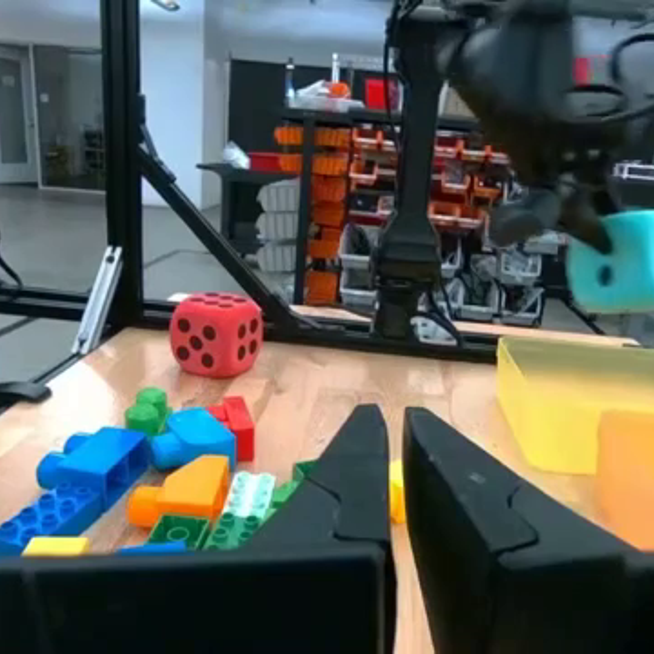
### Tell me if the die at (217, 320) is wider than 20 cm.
nope

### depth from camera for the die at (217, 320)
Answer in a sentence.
The picture puts the die at (217, 320) at a depth of 62.8 cm.

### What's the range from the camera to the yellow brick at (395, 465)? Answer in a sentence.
The range from the camera to the yellow brick at (395, 465) is 8.0 cm.

